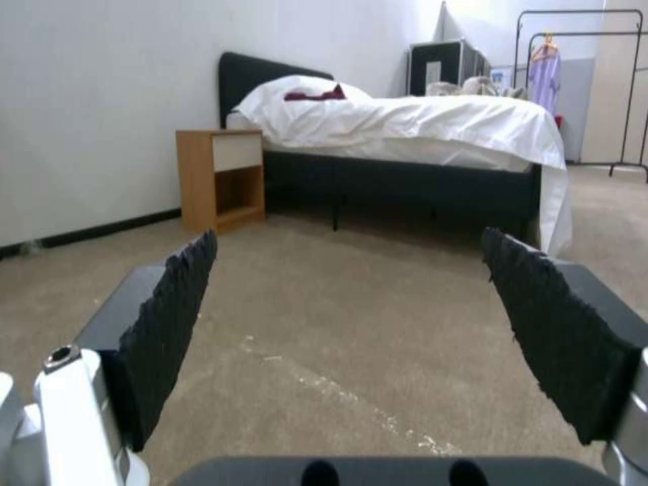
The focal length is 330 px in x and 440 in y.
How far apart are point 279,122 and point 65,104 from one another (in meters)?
1.096

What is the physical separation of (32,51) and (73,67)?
15.5 centimetres

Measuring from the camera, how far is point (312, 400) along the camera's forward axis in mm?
770

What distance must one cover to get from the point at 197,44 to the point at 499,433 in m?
2.321

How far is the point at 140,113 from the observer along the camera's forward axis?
194.2cm

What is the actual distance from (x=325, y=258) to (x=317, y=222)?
1.844ft

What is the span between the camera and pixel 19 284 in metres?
1.302

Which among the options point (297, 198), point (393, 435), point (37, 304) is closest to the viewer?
point (393, 435)

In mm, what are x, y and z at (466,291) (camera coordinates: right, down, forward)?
(543, 139, 1255)

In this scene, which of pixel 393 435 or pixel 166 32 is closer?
pixel 393 435

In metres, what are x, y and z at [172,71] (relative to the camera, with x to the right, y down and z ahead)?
(-0.956, -0.817, 2.076)

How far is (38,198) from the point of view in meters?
1.589

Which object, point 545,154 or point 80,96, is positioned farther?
point 80,96

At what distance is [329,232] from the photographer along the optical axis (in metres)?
1.934

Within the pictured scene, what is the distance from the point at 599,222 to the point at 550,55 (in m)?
2.064

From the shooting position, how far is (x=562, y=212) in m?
1.268

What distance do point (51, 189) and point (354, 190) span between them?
5.031ft

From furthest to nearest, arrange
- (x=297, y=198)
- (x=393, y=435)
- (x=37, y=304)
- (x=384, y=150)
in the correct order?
(x=297, y=198)
(x=384, y=150)
(x=37, y=304)
(x=393, y=435)

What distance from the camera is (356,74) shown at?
152.82 inches

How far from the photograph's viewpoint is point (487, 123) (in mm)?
1392

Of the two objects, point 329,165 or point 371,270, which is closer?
point 371,270

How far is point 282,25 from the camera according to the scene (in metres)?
2.805

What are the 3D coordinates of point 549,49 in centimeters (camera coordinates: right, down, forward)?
(239.9, -154.8, 348.5)
